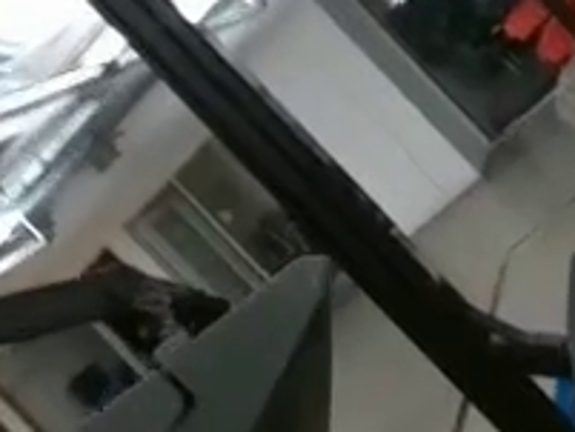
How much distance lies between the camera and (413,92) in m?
5.713

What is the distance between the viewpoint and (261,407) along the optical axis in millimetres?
69

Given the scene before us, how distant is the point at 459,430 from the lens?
13.038 ft

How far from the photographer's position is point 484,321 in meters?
0.673

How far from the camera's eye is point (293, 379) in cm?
7.8

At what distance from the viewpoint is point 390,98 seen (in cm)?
576.1

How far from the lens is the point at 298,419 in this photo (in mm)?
82
